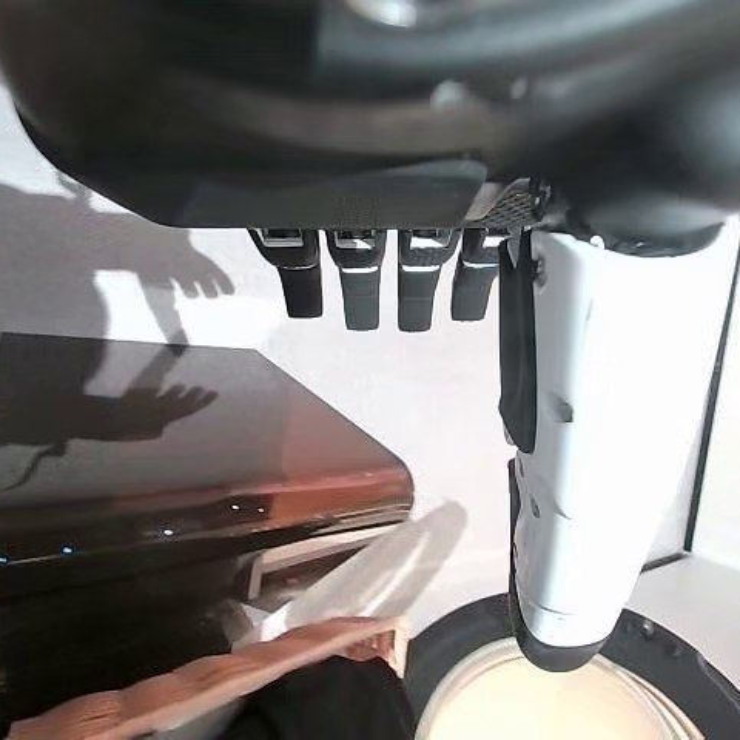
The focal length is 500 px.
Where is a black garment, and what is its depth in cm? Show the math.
Pixel: (338, 697)
Opposite edges: (250, 698), (406, 698)
Size in pixels = 406 - 250 = 156 px
Actual size ≈ 9.6 cm
Depth = focal length · actual size / size in pixels = 500 · 9.6 / 156 = 30.8 cm
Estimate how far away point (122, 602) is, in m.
0.288
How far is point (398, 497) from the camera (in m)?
0.394
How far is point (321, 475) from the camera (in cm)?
36.6
